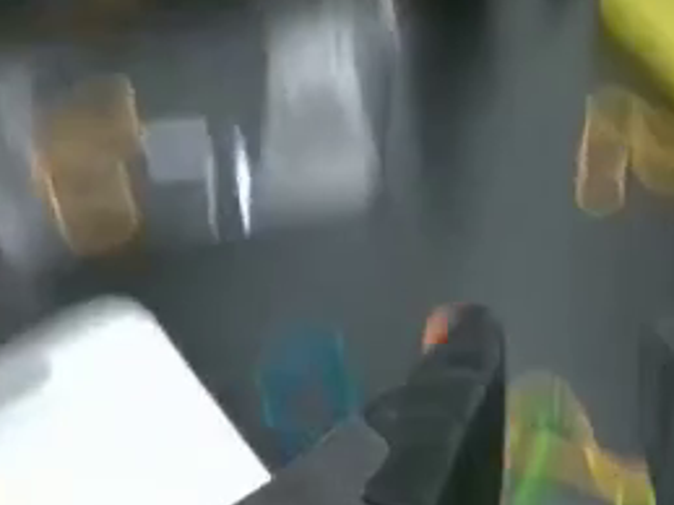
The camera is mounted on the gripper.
3D distance between pixel (29, 115) and pixel (269, 308):
220 millimeters
pixel (66, 290) distance from viewpoint:
498 millimeters
pixel (454, 282) depth estimate:
477 millimeters
